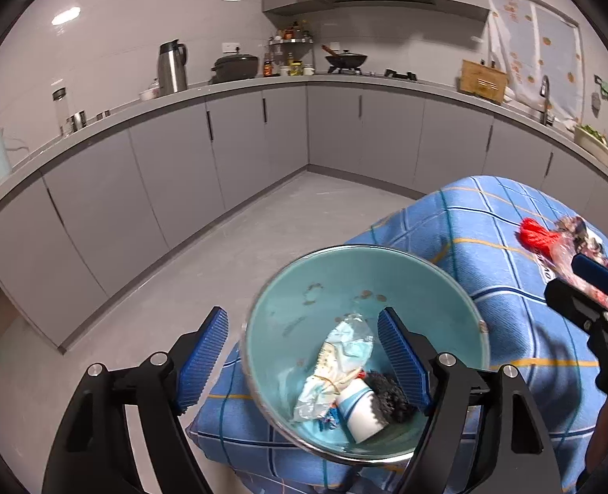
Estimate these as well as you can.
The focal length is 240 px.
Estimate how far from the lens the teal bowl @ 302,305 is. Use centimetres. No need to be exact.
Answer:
28
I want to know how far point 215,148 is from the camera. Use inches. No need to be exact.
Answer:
43
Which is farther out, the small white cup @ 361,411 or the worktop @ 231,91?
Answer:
worktop
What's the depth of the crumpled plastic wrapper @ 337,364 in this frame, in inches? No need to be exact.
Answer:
12
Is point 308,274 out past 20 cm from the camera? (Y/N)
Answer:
Y
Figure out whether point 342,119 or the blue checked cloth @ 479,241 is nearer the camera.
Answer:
blue checked cloth @ 479,241
